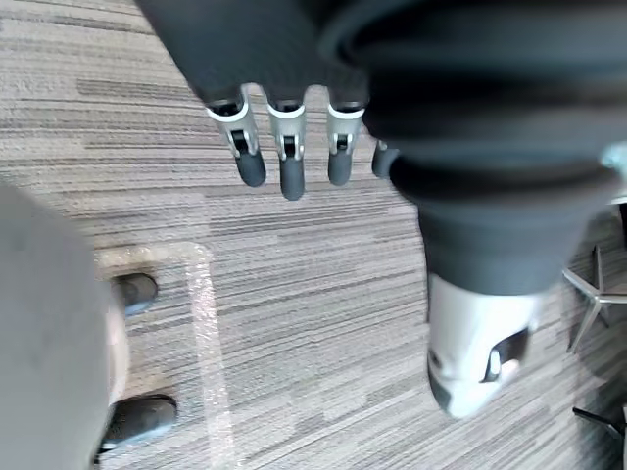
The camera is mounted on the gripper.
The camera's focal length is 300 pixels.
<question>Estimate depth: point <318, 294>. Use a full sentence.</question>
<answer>The z-distance from the camera to point <318, 294> is 65.5 centimetres.</answer>
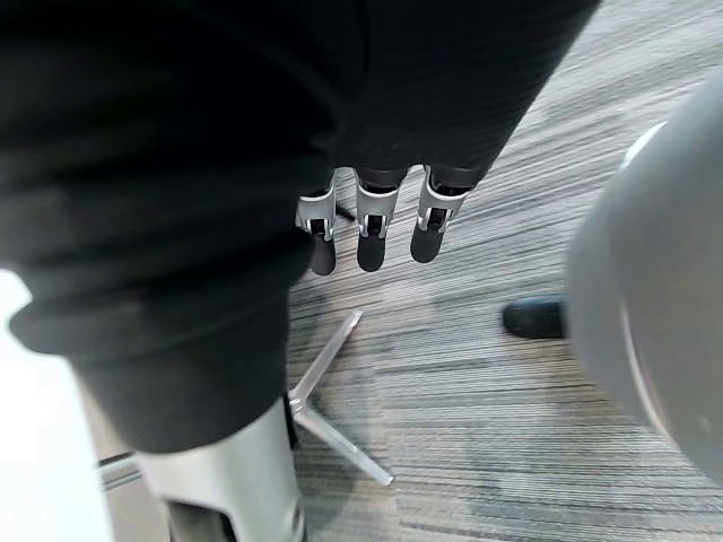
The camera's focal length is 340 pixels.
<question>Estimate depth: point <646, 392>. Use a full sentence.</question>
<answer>The z-distance from the camera to point <646, 392> is 18.1 centimetres.</answer>
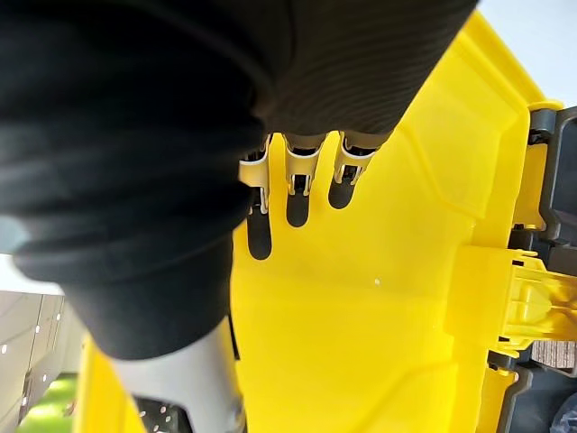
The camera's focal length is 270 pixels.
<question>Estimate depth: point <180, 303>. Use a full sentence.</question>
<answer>The z-distance from the camera to point <180, 303> is 5.8 centimetres.</answer>
